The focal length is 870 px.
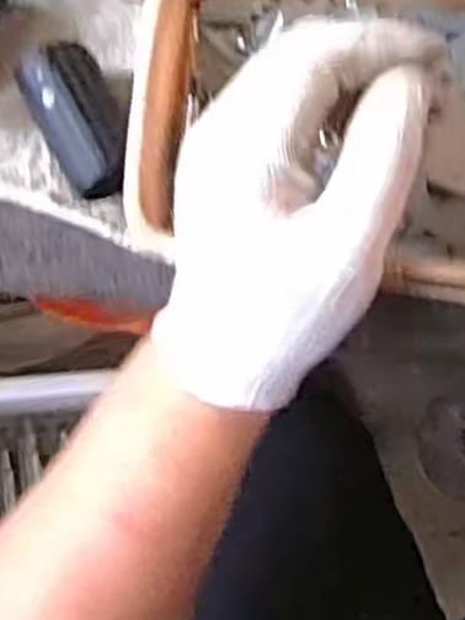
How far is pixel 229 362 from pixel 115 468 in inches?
2.16

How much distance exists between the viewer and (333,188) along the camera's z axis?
250 millimetres

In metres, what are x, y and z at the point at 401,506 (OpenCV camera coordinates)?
(0.193, 0.222, 0.988)

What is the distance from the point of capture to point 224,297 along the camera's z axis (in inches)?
10.85

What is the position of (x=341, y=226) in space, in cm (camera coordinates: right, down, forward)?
(3.2, -2.4, 24.9)

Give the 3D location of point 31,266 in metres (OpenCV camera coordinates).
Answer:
(-0.086, -0.019, 0.388)

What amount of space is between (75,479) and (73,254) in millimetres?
114

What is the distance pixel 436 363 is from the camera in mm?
976

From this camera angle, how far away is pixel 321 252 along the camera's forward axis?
25.2 cm

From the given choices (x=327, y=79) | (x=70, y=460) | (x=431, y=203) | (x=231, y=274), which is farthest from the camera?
(x=431, y=203)

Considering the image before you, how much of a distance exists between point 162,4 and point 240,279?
14.7 cm

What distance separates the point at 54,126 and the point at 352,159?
0.157 metres

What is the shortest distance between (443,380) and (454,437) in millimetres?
65

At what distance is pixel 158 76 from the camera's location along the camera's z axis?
355 mm

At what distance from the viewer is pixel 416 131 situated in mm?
247

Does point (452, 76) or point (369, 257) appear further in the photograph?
point (452, 76)

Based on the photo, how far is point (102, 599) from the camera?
1.014 feet

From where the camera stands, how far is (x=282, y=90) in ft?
0.817

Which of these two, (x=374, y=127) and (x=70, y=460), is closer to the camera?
(x=374, y=127)

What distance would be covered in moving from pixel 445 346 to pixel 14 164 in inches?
26.78

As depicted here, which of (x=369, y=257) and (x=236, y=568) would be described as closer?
(x=369, y=257)

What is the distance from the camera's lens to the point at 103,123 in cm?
36.0

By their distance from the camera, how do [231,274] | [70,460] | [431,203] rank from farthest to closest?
[431,203] → [70,460] → [231,274]
